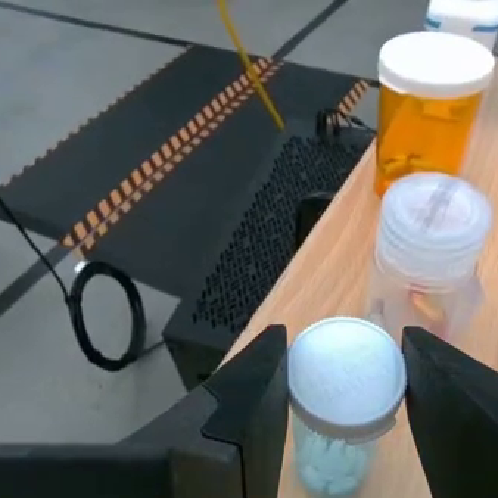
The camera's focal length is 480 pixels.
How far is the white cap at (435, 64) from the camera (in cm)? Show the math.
Actual span: about 4.3 cm
Edge pixels: (378, 61), (493, 69)
Apparent span = sqrt((493 - 378)^2 + (69 - 61)^2) = 115 px
Distance from the camera = focal length * actual span / apparent span = 480 * 4.3 / 115 = 17.9 cm
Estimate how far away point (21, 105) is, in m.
2.21
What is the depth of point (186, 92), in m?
2.23
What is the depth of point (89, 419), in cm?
117.8
